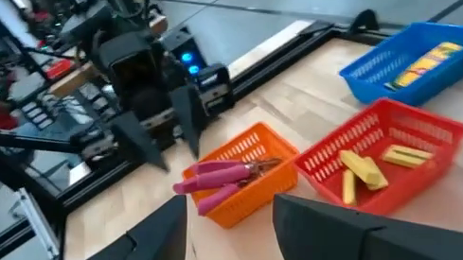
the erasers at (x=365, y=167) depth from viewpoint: 36.5 centimeters
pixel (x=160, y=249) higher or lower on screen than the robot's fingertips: lower
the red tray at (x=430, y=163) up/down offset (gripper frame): down by 6.2 centimeters
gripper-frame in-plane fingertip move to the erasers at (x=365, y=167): right by 18.1 centimeters, down by 8.6 centimeters
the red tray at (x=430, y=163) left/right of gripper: right
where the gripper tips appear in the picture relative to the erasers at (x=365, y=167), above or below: below
